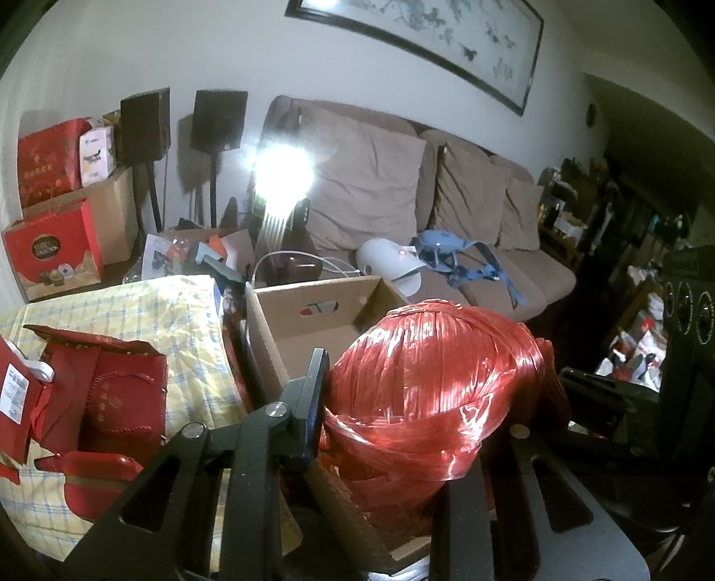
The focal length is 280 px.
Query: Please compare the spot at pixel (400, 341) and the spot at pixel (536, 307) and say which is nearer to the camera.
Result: spot at pixel (400, 341)
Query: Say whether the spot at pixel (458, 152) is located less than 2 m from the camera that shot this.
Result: Yes.
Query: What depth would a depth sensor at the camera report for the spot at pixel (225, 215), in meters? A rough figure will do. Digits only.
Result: 1.03
